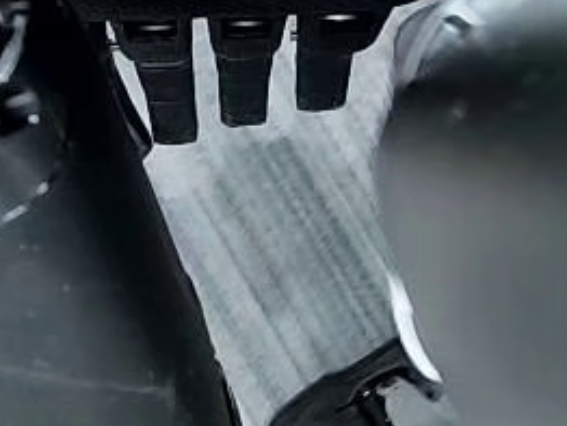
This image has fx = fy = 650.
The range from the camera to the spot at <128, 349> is 7.1 cm.
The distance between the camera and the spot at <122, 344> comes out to 7.0 cm.
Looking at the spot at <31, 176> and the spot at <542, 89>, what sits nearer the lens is the spot at <31, 176>.
